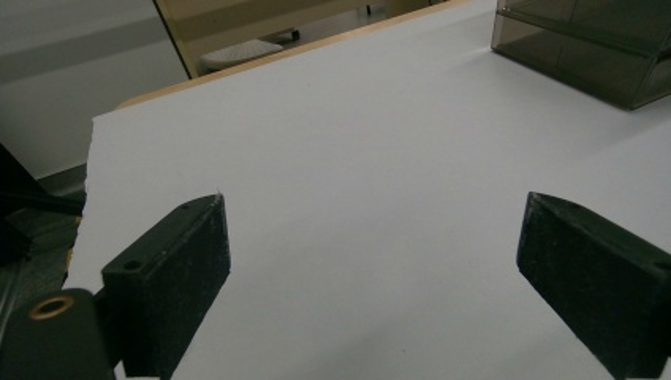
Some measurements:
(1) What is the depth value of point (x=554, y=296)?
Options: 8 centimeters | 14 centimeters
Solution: 8 centimeters
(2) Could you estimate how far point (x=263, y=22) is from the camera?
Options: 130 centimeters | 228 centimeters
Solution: 130 centimeters
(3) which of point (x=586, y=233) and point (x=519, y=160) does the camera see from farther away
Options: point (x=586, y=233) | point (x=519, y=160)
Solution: point (x=519, y=160)
